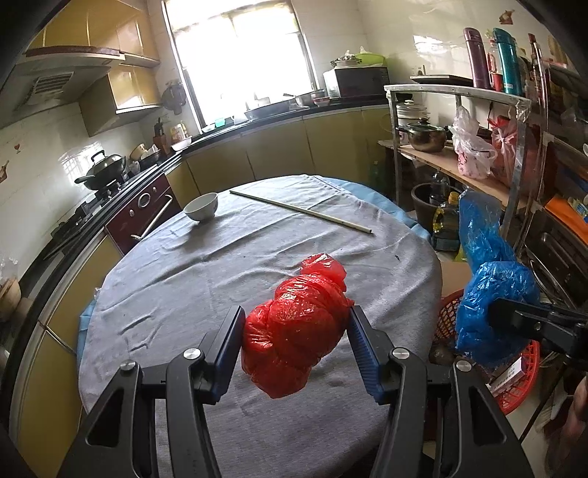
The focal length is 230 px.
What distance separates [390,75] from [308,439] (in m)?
2.01

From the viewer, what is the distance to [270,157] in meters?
1.41

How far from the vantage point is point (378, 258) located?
1.170ft

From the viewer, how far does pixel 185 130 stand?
1.59m

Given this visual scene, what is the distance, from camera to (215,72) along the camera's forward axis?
1441 mm

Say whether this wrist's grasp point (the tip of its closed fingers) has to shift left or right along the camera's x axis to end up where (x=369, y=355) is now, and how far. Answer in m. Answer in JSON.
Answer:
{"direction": "right", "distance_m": 0.030}

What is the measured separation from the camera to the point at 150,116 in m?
1.47

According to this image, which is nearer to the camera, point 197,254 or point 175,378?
point 175,378

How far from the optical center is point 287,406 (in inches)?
8.39

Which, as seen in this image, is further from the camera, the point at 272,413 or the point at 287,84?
the point at 287,84

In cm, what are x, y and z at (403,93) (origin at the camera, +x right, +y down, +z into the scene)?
(80.5, -116.6, 120.1)

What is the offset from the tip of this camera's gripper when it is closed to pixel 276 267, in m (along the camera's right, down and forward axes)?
(-0.030, -0.008, 0.271)

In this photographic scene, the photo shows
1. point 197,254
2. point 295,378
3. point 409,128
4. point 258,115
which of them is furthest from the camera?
point 258,115

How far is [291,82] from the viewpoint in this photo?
1605 mm

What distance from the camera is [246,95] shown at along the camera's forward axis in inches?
63.83

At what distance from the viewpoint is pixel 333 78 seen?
1276mm

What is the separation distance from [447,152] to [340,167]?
0.85 metres

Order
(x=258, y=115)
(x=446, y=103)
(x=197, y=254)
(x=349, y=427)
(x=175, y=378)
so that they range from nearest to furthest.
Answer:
(x=175, y=378)
(x=349, y=427)
(x=197, y=254)
(x=446, y=103)
(x=258, y=115)

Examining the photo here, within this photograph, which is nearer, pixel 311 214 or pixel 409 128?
pixel 311 214

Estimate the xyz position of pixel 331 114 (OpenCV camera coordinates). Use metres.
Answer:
(0.251, -0.912, 1.279)

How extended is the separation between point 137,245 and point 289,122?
1.16 meters

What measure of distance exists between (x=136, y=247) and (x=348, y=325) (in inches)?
31.20

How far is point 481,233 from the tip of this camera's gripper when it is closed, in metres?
0.16

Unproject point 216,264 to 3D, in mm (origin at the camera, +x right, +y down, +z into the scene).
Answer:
(-160, 24, 454)

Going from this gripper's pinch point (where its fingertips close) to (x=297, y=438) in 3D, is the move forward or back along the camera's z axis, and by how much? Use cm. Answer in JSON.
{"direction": "forward", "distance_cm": 5.0}

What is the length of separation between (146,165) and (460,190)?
205.3 cm

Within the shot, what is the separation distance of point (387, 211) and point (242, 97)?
1.86 metres
